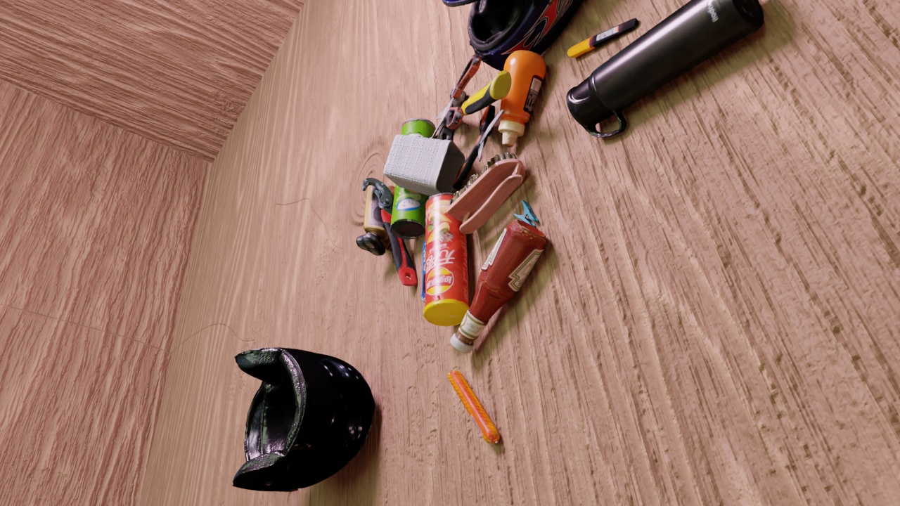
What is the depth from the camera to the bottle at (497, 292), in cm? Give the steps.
Opposite edges: (532, 225), (457, 350)
Real size across the view ≈ 20.6 cm
Size in pixels = √((532 − 457)² + (350 − 225)²) = 146 px
Focal length ≈ 650 px
Depth = focal length × real size ÷ size in pixels = 650 × 20.6 ÷ 146 = 91.7 cm
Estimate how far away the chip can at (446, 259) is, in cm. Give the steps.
Opposite edges: (446, 193), (446, 326)
Real size across the view ≈ 21.4 cm
Size in pixels = 326 − 193 = 133 px
Depth = focal length × real size ÷ size in pixels = 650 × 21.4 ÷ 133 = 104.6 cm
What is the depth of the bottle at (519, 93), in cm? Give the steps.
Opposite edges: (524, 50), (513, 146)
Real size across the view ≈ 15.4 cm
Size in pixels = √((524 − 513)² + (146 − 50)²) = 97 px
Depth = focal length × real size ÷ size in pixels = 650 × 15.4 ÷ 97 = 103.2 cm
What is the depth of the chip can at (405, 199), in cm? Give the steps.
Opposite edges: (418, 118), (406, 238)
Real size across the view ≈ 23.1 cm
Size in pixels = √((418 − 406)² + (238 − 118)²) = 121 px
Depth = focal length × real size ÷ size in pixels = 650 × 23.1 ÷ 121 = 124.1 cm
